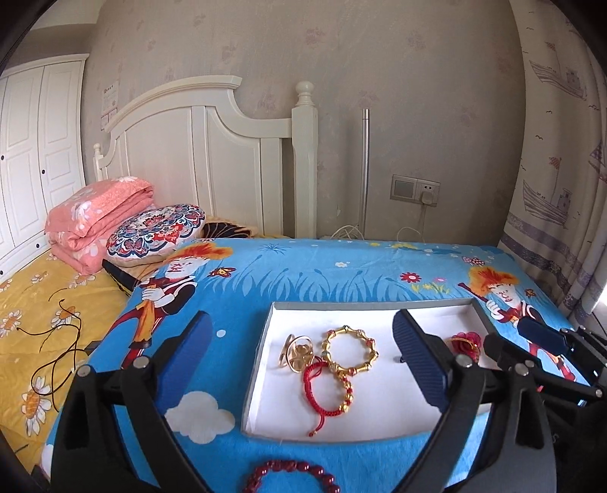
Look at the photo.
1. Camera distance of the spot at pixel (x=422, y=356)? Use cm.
7.8 centimeters.
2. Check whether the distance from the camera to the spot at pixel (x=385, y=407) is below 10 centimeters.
No.
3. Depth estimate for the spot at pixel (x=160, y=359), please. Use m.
0.069 meters.
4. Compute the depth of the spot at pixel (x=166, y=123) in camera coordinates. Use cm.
82.4 centimeters.
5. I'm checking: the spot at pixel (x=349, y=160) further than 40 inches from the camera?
No.
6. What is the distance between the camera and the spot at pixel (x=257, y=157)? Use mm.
796 millimeters.
